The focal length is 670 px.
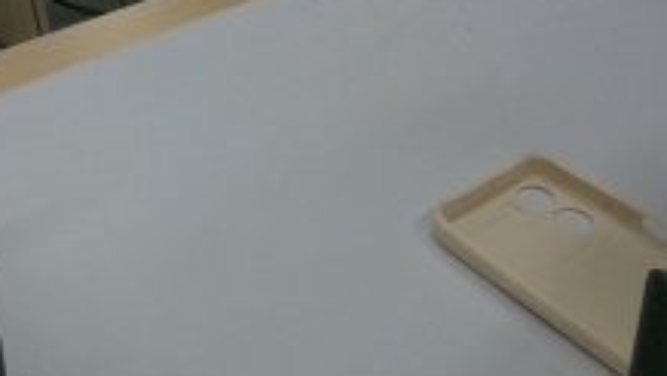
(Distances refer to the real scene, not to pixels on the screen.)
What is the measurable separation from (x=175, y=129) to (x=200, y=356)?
0.160 m

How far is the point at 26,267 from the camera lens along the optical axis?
0.279 metres

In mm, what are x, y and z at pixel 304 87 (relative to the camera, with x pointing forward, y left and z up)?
(415, 19, 61)

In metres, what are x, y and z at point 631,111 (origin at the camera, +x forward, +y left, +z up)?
(0.409, -0.171, 0.043)

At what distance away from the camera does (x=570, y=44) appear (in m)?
0.473

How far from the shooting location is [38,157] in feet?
1.130

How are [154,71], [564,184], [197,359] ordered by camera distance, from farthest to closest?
1. [154,71]
2. [564,184]
3. [197,359]

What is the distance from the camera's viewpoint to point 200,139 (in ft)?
1.196

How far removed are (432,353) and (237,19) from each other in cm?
31.3

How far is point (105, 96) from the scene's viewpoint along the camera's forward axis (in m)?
0.396

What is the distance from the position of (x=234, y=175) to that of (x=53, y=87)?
0.148 m

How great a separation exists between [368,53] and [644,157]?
0.177m

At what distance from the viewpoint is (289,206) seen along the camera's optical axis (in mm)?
325

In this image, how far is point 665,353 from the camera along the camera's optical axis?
0.291 feet

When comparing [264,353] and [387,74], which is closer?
[264,353]

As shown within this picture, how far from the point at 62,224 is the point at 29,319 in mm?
60

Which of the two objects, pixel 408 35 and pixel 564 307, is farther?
pixel 408 35

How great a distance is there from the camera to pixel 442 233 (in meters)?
0.311

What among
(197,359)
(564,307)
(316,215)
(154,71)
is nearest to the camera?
(197,359)

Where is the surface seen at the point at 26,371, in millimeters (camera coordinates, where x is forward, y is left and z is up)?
(237, 117, -70)

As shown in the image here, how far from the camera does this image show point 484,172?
355 mm

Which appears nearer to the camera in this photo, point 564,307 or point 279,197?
point 564,307

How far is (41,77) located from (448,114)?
0.898ft
